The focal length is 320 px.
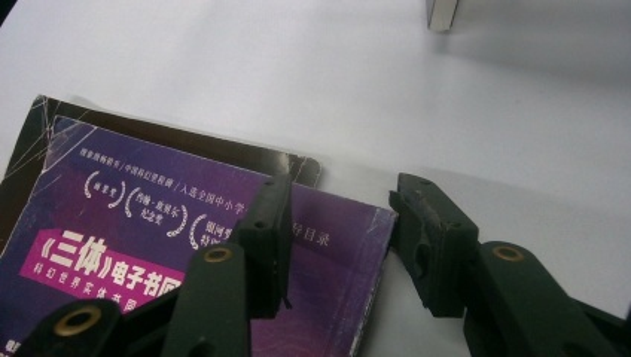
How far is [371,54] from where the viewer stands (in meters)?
0.14

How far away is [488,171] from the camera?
10.4 cm

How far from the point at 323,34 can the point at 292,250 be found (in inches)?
4.15

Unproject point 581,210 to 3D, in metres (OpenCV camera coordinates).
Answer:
(0.076, 0.009, 0.092)

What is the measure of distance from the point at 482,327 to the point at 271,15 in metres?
0.17

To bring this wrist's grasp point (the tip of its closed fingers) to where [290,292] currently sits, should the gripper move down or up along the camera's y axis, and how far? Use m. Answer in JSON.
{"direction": "down", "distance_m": 0.026}

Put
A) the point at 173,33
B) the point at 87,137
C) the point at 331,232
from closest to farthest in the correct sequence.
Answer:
the point at 331,232 < the point at 87,137 < the point at 173,33

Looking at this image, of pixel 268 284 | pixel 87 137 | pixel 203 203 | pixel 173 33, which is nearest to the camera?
pixel 268 284

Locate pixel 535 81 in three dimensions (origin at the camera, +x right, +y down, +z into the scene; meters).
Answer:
(0.074, -0.033, 0.108)

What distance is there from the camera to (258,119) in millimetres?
150

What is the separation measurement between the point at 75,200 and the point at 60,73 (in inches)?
5.55

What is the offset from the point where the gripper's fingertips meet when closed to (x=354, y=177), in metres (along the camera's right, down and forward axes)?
(0.006, -0.007, 0.009)

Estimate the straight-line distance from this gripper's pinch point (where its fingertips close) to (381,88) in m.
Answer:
0.05

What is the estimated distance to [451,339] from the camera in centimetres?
9.4

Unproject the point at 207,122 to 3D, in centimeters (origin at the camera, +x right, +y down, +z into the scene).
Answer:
(-5.4, -2.8, 16.2)

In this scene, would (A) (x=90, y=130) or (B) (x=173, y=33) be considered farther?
(B) (x=173, y=33)

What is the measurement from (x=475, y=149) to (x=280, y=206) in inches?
2.78

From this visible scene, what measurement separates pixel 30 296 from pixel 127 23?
0.18m

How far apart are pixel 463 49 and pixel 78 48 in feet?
0.89

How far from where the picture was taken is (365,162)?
122 mm

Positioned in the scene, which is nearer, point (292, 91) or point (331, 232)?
point (331, 232)

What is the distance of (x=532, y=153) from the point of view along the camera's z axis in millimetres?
101

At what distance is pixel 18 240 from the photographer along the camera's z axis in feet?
0.54

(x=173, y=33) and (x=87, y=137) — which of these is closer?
(x=87, y=137)

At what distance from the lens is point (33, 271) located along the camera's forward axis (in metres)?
0.15

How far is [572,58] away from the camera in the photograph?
10.5 cm

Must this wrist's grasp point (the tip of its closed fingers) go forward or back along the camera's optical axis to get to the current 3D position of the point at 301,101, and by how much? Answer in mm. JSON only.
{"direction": "forward", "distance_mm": 31}
